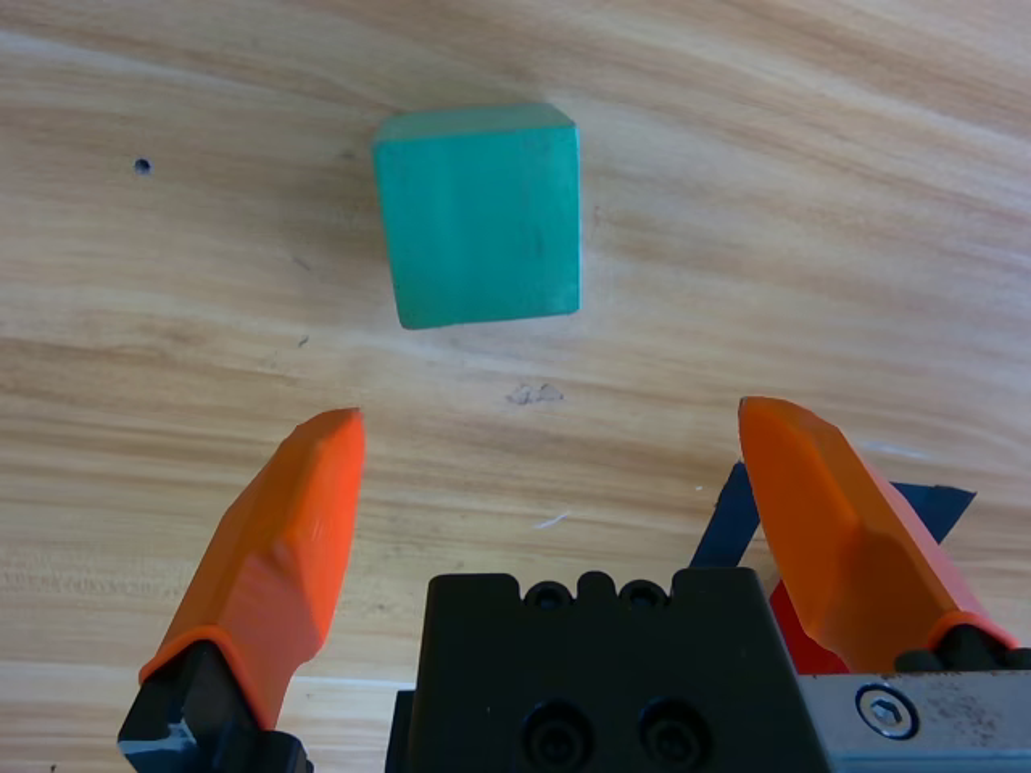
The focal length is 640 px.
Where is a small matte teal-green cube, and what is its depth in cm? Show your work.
Pixel: (477, 184)
Endpoints: (383, 224), (579, 205)
Apparent size = √((579 − 383)² + (224 − 205)²) = 197 px
Physical size ≈ 4.0 cm
Distance = focal length × physical size / apparent size = 640 × 4.0 / 197 = 13.0 cm
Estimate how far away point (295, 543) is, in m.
0.097
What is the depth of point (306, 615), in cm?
10.1
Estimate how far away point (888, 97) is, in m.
0.164
